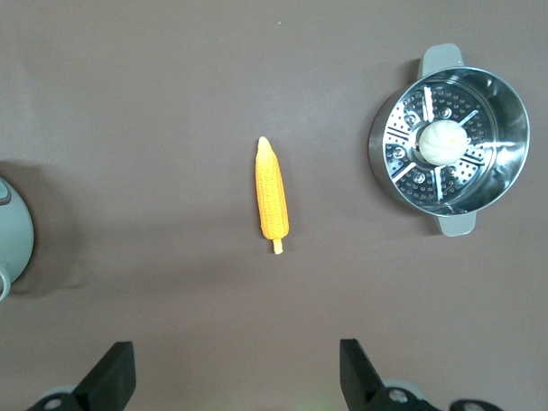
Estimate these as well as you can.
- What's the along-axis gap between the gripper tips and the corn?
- 44.6 centimeters
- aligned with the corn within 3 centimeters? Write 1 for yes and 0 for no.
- 0
